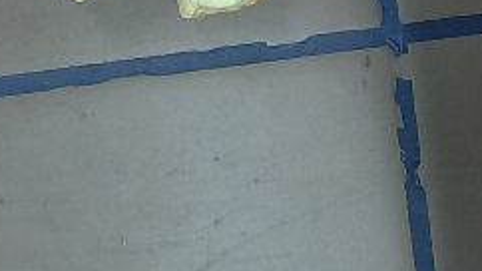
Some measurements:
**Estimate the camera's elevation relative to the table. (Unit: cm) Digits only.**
44.7

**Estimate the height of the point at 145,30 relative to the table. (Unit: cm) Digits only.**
0.0

